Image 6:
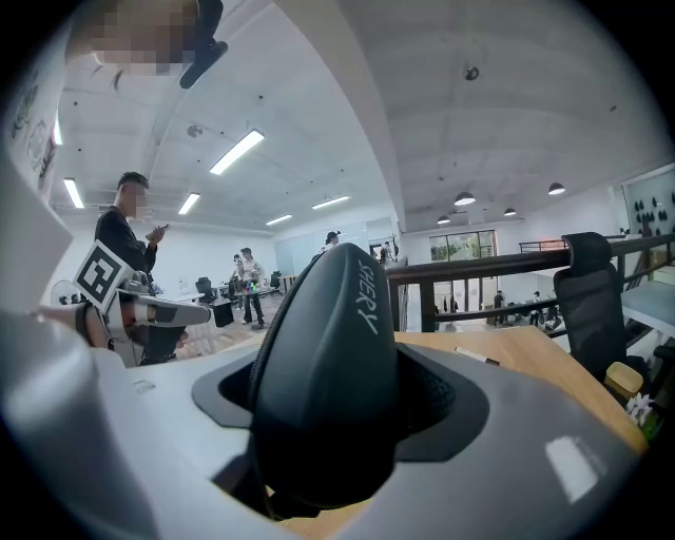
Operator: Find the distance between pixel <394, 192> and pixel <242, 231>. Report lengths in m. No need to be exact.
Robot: 5.3
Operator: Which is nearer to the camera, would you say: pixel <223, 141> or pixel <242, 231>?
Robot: pixel <223, 141>
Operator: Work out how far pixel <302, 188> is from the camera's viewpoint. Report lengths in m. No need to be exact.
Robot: 4.6
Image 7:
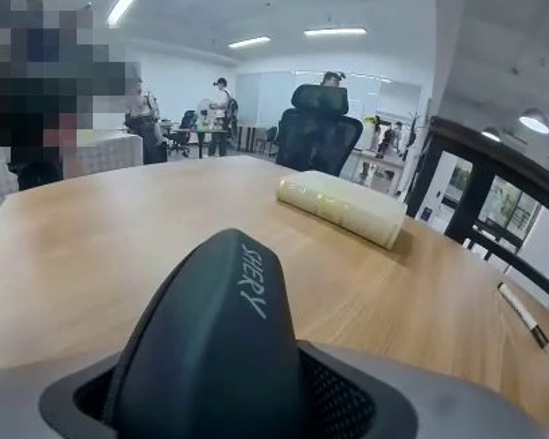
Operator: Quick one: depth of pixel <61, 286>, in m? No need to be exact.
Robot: 0.1
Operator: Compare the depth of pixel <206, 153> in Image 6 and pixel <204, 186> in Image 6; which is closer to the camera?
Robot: pixel <206, 153> in Image 6
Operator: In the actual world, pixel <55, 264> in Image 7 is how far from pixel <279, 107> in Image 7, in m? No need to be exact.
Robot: 5.3
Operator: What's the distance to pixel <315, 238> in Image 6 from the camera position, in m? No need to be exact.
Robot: 5.4
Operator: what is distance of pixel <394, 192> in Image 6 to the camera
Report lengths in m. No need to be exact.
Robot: 2.5
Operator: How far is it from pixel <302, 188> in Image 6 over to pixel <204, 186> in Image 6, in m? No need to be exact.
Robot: 2.8
